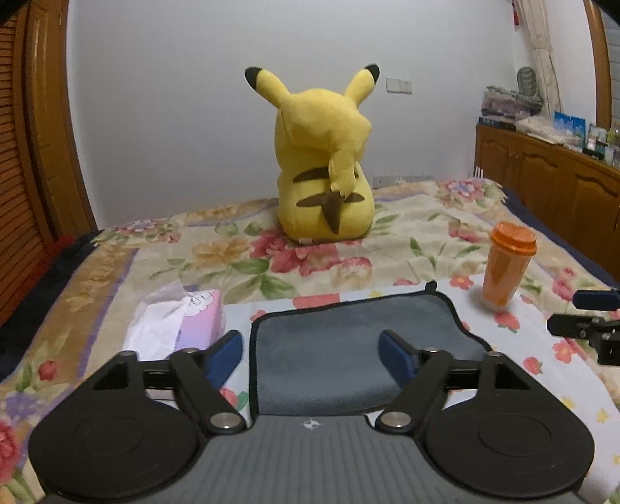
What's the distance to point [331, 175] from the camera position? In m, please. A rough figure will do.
approximately 0.58m
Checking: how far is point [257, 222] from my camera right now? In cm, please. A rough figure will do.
approximately 80cm
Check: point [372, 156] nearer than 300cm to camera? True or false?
true
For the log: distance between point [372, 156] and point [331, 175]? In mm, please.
approximately 1200mm
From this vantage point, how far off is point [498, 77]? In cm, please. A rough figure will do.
approximately 138cm
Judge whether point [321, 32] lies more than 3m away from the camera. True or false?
false
